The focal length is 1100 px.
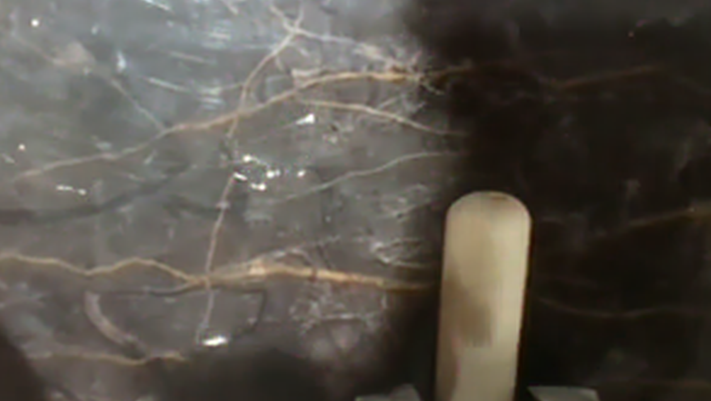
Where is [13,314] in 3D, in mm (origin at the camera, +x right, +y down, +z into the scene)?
(-67, 22, 212)

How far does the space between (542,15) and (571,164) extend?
2.8cm

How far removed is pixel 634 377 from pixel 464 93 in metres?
0.065

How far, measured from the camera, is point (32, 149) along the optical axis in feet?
0.668

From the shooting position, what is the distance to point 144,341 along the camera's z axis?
0.214 m

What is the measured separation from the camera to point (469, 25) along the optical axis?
199mm

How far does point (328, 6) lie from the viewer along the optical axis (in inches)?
7.78

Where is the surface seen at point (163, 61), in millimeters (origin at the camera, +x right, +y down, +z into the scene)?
(-35, -25, 200)

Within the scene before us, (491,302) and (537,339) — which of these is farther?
(537,339)

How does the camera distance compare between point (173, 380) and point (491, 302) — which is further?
point (173, 380)

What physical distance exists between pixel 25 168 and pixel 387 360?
0.258 ft

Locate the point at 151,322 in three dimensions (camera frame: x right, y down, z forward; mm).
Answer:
(-40, 24, 213)

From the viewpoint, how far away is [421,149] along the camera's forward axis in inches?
8.06

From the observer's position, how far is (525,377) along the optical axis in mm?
217

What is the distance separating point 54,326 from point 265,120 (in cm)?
5.9

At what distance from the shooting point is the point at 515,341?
19.5 cm

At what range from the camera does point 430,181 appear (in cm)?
20.6

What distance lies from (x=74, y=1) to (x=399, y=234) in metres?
0.074

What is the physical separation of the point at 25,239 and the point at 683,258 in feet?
0.409

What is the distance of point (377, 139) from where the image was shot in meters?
0.204
